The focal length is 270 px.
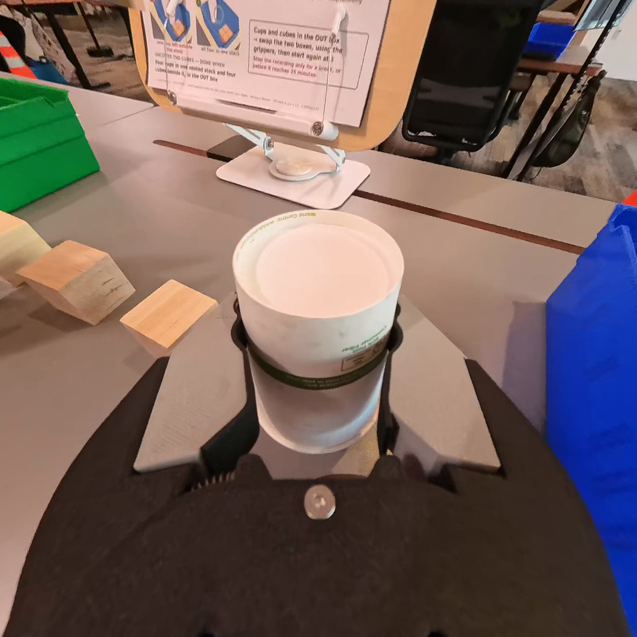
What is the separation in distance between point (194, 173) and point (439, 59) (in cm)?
159.7

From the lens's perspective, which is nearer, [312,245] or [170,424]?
[170,424]

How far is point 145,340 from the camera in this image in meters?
0.205

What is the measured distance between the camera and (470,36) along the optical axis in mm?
1219

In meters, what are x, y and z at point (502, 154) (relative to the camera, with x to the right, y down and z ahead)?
(1.630, -1.451, 2.368)

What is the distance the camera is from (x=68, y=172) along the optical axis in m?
0.402

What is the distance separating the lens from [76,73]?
305.8 centimetres

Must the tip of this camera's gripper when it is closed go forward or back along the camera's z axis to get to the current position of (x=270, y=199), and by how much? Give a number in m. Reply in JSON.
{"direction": "forward", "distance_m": 0.249}

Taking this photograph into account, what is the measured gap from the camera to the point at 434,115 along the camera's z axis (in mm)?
1512

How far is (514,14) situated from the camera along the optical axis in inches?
43.48

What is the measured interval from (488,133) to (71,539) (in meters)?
1.964

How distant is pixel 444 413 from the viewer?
0.234ft

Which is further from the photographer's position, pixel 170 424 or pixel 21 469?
pixel 21 469

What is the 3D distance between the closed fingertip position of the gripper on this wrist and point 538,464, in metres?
0.115

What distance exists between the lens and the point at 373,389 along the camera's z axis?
12.3 centimetres

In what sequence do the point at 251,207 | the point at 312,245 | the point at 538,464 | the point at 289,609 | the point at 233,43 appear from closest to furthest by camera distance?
1. the point at 289,609
2. the point at 538,464
3. the point at 312,245
4. the point at 233,43
5. the point at 251,207

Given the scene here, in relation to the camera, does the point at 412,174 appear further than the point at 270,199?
Yes

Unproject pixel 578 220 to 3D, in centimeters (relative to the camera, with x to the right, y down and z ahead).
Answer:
(37.4, -14.0, 38.4)

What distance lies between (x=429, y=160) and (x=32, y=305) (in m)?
2.355

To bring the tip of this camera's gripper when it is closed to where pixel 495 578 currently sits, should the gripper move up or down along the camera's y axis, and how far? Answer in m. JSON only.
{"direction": "down", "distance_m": 0.054}

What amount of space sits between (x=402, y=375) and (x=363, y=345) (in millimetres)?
17

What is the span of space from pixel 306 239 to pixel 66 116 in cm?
50.8

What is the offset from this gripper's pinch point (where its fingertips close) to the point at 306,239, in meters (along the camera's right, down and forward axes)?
(-0.004, -0.017, -0.047)

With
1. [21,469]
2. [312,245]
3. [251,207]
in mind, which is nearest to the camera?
[312,245]

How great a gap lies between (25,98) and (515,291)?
2.382 ft

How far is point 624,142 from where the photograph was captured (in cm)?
265.2

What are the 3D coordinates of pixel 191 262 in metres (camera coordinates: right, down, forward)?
(-0.149, -0.066, 0.313)
